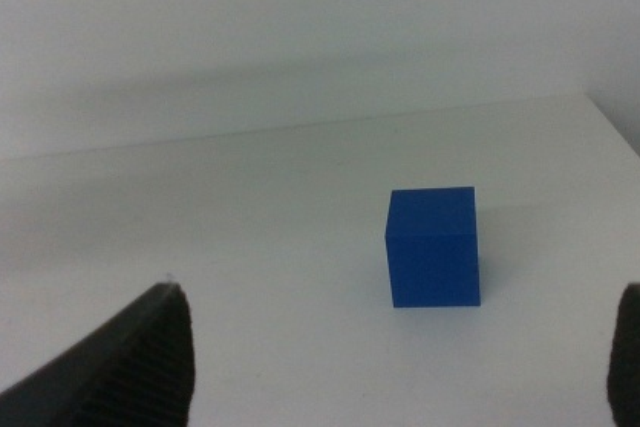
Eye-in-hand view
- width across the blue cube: 0.049 m
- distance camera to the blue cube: 0.370 m
